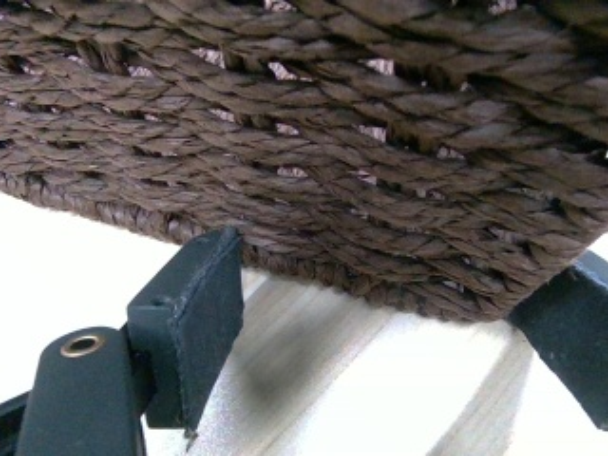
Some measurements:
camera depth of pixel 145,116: 9.7 cm
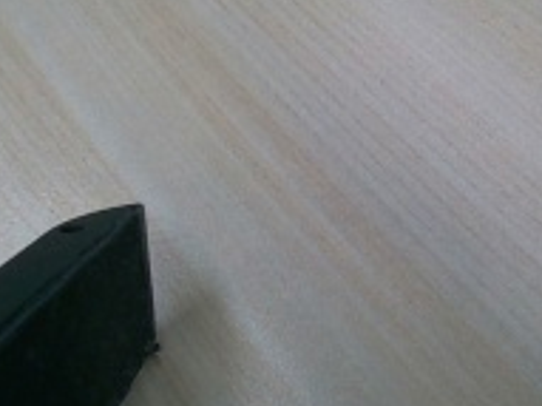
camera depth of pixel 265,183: 11.1 cm
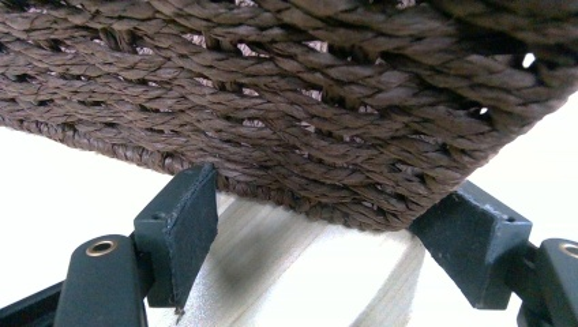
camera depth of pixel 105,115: 9.7 cm
